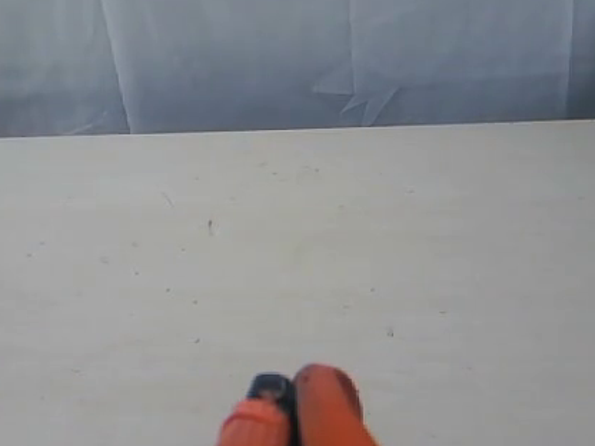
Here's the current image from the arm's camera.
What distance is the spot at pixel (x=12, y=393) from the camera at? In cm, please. approximately 38.3 centimetres
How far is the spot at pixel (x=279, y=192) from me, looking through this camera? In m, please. approximately 0.565 metres
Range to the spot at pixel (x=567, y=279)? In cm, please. approximately 45.0 centimetres
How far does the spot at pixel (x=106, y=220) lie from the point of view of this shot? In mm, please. approximately 537 millimetres
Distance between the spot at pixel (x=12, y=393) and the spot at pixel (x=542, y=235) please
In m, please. approximately 0.355 metres
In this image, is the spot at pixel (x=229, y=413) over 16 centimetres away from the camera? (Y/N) Y
